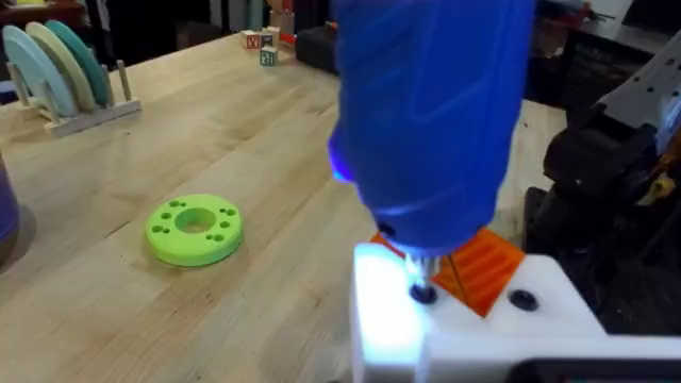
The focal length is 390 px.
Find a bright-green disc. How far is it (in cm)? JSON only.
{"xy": [195, 223], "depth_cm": 39.4}
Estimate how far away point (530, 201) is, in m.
0.501
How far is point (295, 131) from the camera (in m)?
0.593
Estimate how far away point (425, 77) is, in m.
0.098
